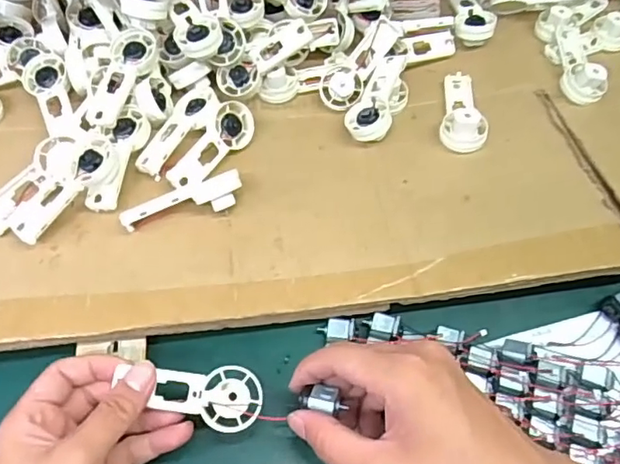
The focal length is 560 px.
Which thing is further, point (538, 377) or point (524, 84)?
point (524, 84)

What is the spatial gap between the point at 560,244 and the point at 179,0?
14.93 inches

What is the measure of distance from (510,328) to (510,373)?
39 millimetres

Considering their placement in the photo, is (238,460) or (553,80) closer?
(238,460)

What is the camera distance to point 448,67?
554 mm

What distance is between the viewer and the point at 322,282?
412 mm

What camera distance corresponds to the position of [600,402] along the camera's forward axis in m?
0.377

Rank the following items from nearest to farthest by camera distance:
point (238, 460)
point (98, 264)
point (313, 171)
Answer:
point (238, 460)
point (98, 264)
point (313, 171)

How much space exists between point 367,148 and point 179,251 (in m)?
0.187

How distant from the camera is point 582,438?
36.6 cm

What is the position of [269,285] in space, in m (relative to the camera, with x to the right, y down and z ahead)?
(-0.029, 0.039, 0.409)

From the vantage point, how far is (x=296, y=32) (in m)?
0.498

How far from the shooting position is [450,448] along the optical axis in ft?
0.890

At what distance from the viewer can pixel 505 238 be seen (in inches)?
16.98

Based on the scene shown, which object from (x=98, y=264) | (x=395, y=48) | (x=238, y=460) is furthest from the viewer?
(x=395, y=48)

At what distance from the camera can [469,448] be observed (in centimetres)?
27.0

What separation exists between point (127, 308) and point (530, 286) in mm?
294

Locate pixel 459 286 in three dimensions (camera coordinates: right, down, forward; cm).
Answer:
(10.9, 4.0, 40.9)

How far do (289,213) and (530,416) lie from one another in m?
0.227

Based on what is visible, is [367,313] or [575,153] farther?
[575,153]

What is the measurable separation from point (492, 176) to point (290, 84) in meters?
0.202

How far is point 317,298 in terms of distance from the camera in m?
0.405

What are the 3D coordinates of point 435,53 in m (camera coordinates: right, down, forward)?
(0.123, -0.175, 0.549)
